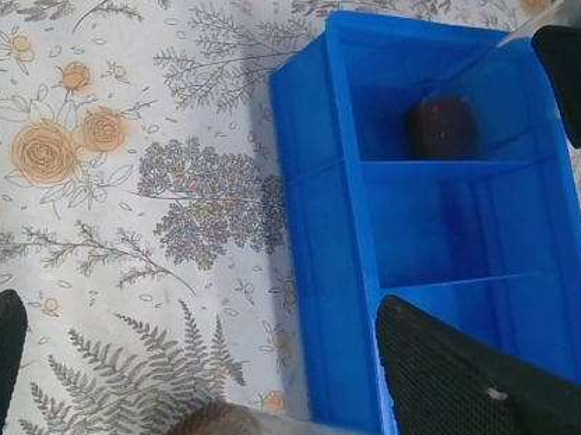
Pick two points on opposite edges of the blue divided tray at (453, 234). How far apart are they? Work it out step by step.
Physical size ≈ 20.7 cm
Edges: (291, 237), (575, 190)
Apparent size = √((575 − 291)² + (237 − 190)²) = 288 px
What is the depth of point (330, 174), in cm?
37.2
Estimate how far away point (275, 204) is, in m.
0.43
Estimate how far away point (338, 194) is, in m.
0.36
